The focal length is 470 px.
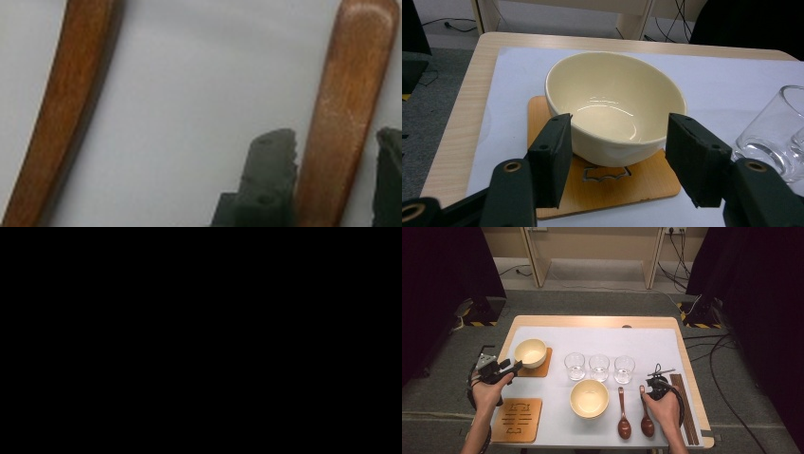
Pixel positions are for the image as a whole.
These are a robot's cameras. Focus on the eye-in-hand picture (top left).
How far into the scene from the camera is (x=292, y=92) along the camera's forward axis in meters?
0.12

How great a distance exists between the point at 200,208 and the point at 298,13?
0.06 meters

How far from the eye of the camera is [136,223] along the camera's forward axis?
134 millimetres

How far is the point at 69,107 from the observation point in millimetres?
141

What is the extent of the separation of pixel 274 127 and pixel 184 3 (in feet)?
0.15

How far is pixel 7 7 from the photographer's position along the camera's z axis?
0.531 feet

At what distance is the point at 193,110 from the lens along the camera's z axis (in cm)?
13.3

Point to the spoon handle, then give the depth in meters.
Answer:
(338, 125), 0.116 meters

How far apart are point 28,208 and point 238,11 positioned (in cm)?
8.0

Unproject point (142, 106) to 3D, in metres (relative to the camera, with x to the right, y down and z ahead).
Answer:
(-0.016, -0.002, 0.139)

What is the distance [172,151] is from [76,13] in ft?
0.16

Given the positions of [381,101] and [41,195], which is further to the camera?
[41,195]

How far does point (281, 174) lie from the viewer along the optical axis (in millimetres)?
80

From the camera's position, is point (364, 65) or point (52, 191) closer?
point (364, 65)

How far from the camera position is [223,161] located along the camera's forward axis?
128 millimetres

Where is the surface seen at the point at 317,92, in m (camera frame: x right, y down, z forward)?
(0.031, -0.005, 0.121)

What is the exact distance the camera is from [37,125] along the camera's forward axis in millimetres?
143

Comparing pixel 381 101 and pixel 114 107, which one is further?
pixel 114 107
